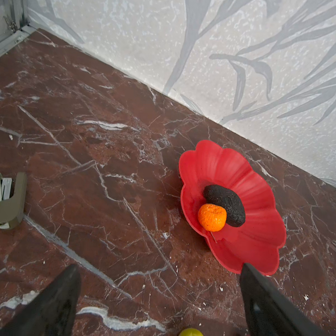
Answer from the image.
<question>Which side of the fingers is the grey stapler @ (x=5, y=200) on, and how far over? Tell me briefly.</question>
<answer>Looks like 0.179 meters to the left.</answer>
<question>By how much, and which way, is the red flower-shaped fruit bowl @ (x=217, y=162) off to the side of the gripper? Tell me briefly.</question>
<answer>From here, 0.139 meters to the right.</answer>
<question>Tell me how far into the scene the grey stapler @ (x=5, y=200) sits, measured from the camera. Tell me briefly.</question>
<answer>Approximately 0.221 meters.</answer>
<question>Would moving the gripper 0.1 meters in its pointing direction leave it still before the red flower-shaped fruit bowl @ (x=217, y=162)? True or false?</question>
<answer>True.</answer>
